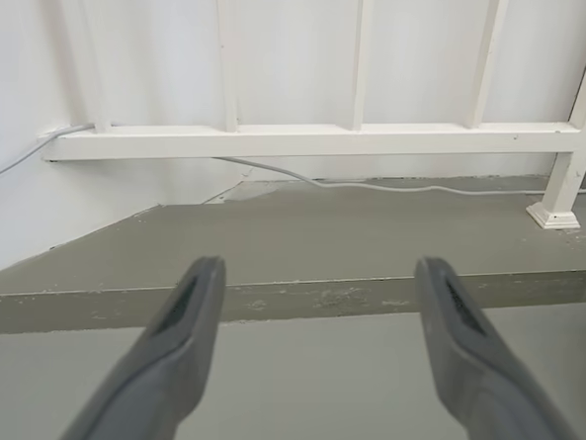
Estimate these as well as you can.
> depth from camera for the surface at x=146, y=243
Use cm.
81.5 centimeters
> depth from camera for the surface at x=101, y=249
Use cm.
79.7 centimeters
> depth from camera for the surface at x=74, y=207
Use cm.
79.5 centimeters
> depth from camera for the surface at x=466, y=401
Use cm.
7.7 centimeters
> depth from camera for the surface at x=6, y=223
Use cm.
71.8 centimeters
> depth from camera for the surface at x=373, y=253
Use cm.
79.4 centimeters
